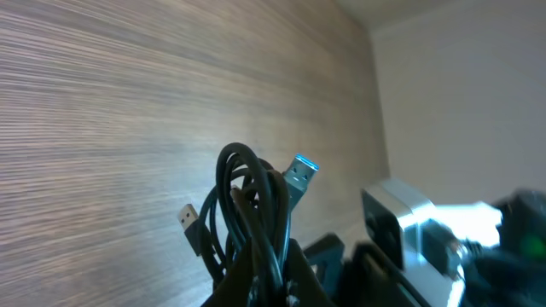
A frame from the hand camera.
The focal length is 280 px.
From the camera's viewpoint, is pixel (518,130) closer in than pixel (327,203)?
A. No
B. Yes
A
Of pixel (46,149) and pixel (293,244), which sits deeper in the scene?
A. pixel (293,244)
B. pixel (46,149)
B
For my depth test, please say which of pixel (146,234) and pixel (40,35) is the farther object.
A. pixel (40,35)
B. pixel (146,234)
B
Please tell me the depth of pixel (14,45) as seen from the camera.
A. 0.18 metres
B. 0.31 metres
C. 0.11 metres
A
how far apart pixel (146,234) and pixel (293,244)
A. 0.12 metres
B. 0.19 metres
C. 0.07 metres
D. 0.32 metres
B
